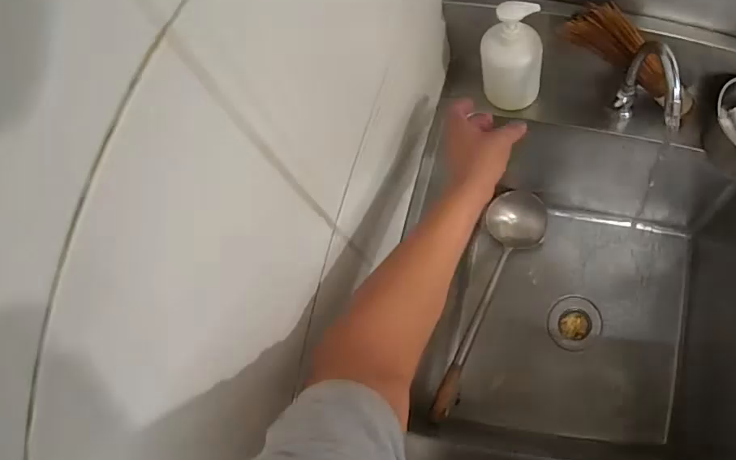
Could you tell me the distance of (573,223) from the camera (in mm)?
1019

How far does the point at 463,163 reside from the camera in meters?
0.548

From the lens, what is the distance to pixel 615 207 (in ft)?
3.252

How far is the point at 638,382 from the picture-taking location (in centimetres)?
87.1

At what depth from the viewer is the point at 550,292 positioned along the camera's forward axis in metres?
0.993

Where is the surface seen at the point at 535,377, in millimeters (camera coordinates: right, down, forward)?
(323, 298, 925)

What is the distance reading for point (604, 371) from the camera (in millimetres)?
904

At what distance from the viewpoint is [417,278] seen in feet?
1.563

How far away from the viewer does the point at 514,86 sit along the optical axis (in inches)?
27.17

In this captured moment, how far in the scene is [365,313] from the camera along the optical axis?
428 mm
